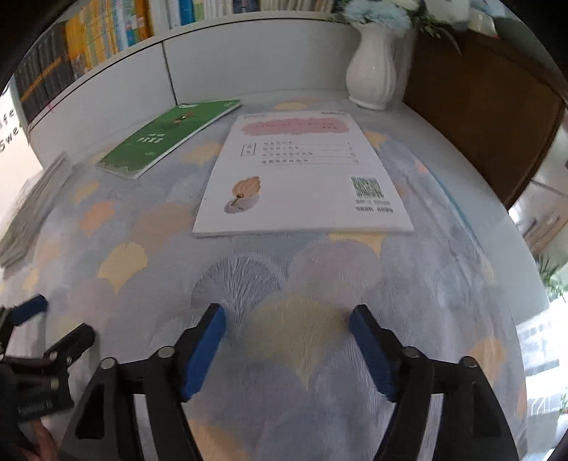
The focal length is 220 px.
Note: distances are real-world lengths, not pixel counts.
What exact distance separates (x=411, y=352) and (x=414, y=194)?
5.80 inches

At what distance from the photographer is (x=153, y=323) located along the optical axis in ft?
0.395

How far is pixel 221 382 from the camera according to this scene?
10.0 centimetres

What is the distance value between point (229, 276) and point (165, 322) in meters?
0.053

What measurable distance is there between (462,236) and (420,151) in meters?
0.129

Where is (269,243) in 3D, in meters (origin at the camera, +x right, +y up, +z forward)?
(-0.012, 0.003, 0.148)

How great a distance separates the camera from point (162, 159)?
0.230m

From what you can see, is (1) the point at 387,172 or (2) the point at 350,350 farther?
(1) the point at 387,172

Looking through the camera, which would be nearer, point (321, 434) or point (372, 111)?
point (321, 434)

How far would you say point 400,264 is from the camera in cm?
13.2

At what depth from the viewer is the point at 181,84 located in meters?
0.313

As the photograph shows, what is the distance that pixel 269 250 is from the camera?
0.144 meters

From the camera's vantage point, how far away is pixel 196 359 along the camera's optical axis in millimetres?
72

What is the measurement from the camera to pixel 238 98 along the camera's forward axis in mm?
349

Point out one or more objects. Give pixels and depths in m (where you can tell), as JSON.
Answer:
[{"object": "green book", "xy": [167, 137], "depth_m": 0.261}, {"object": "white vase", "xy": [373, 71], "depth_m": 0.253}, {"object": "brown wooden panel", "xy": [479, 106]}]

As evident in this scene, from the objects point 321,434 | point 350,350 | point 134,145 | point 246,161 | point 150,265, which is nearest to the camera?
point 321,434

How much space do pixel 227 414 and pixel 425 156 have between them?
29.8cm

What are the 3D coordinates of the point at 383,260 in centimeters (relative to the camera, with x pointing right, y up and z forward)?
(6.4, -0.8, 13.5)
